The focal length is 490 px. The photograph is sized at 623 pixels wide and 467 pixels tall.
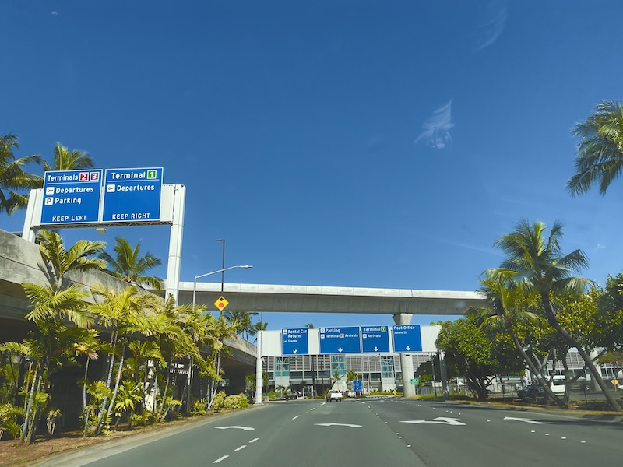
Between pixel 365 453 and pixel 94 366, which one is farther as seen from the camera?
pixel 94 366

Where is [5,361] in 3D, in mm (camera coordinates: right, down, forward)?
(-9699, 4055, 15578)

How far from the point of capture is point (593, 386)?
5566 centimetres

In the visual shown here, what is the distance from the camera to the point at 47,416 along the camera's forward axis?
15828 millimetres

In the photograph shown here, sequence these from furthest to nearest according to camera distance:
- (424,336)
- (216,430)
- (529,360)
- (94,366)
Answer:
(424,336), (529,360), (94,366), (216,430)

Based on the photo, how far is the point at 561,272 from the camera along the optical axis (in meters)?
26.6

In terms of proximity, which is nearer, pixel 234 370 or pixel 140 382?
pixel 140 382

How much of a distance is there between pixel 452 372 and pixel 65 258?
53062mm

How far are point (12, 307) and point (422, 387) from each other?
62105 mm

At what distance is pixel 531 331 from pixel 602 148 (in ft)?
64.3

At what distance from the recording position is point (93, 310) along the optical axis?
15375 millimetres

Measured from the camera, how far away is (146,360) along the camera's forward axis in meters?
19.5

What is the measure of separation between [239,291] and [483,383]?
24463 mm

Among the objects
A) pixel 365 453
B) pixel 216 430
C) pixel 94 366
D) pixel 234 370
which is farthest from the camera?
pixel 234 370

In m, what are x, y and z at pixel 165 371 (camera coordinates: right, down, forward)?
(-7.27, 6.89, 24.52)

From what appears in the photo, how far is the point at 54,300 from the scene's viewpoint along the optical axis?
1280cm

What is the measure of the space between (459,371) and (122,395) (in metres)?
42.5

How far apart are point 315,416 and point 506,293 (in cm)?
1529

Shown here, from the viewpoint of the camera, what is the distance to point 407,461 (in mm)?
9984

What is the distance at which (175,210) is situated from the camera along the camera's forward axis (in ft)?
83.4

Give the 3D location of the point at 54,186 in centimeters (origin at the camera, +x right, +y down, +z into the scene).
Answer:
(-1282, -235, 2459)

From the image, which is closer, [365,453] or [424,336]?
[365,453]

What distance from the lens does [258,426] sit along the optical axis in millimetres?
20344
